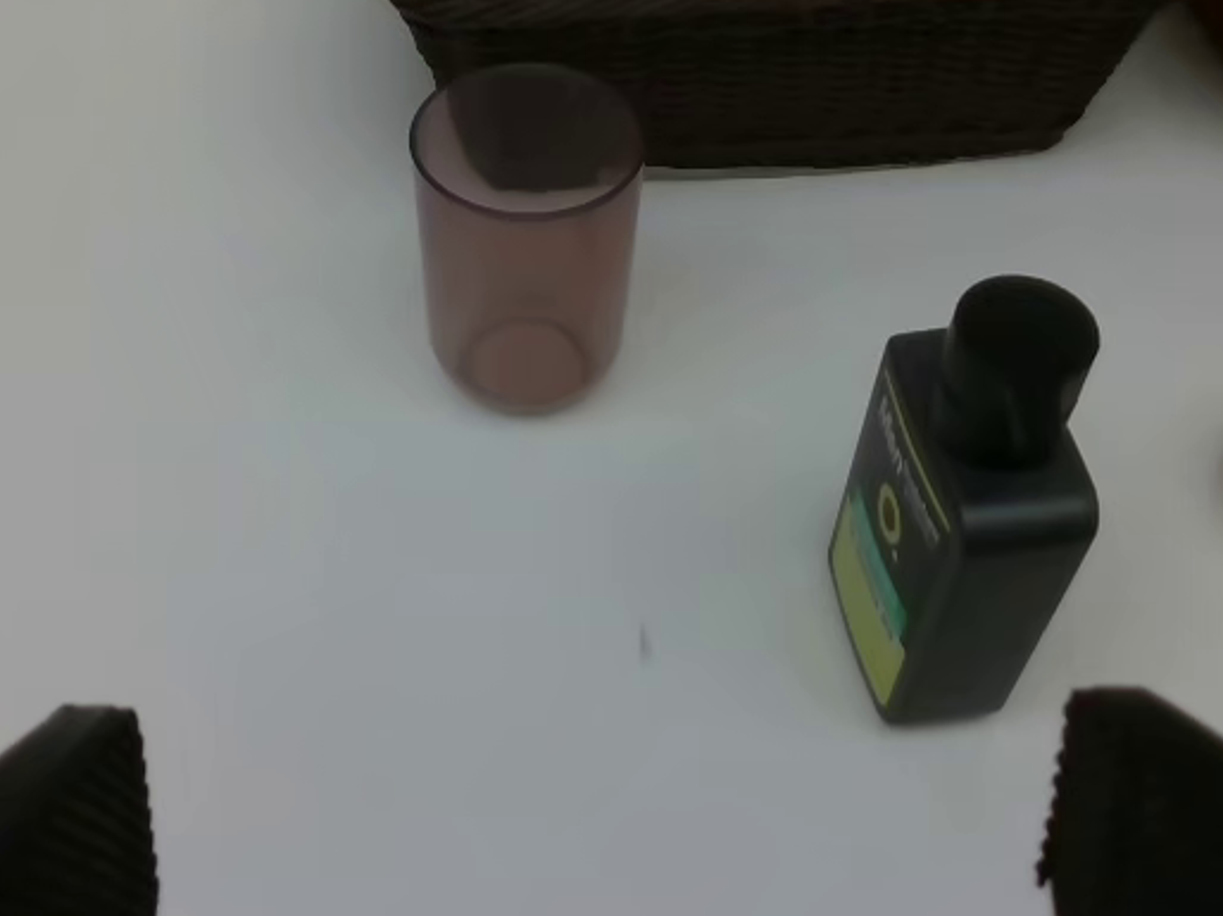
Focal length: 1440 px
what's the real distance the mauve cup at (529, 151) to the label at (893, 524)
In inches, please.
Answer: Approx. 6 inches
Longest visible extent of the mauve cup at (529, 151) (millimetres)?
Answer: Approx. 109 millimetres
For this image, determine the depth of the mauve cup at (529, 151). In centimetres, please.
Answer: Approx. 44 centimetres
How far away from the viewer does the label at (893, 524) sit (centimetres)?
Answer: Approx. 37 centimetres
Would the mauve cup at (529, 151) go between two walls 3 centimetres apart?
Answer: No
